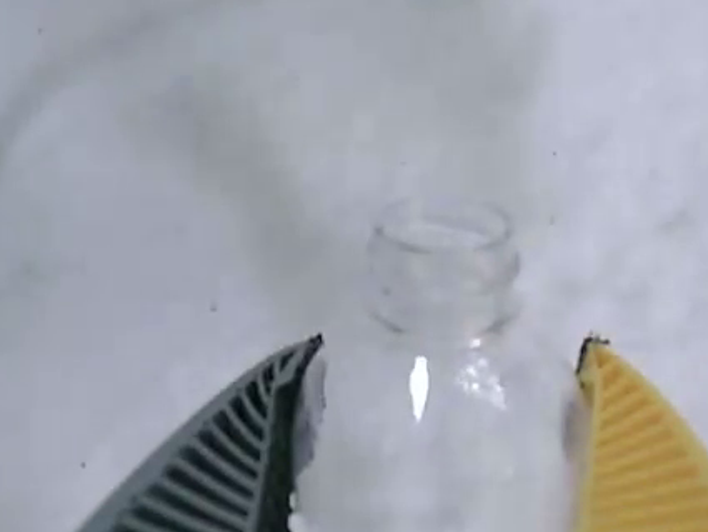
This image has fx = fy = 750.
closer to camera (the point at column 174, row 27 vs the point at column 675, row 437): The point at column 675, row 437
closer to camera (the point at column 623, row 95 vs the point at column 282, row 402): The point at column 282, row 402
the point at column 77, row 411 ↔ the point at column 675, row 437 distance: 11.9 cm
